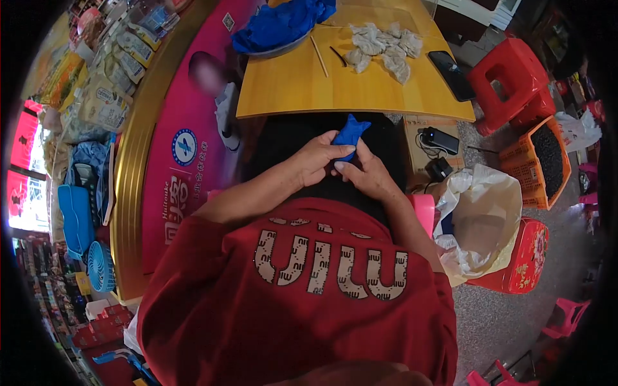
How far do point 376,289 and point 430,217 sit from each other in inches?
9.28

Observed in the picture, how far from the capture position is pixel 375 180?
0.977ft

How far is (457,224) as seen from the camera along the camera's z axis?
0.702 meters

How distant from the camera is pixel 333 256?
0.625 feet

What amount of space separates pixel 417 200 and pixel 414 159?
41.7 centimetres

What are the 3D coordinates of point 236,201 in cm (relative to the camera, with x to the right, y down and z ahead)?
(-11.3, 2.7, 28.6)

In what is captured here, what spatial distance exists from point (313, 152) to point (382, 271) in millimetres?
198

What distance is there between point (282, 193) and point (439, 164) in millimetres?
611

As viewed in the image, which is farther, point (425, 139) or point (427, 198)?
point (425, 139)

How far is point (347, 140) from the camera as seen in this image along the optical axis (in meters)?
0.322

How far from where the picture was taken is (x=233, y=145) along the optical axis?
0.621 m

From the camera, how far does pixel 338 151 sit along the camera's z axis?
12.19 inches

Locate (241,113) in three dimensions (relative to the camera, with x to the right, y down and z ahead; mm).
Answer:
(-167, -169, 434)

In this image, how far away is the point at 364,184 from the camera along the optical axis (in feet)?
1.003

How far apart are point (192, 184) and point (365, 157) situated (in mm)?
419

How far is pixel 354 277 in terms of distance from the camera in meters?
0.179

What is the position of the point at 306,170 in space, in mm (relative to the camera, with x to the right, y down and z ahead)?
(-7, -21, 304)

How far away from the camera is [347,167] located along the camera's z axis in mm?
312

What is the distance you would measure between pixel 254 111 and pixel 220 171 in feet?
0.781
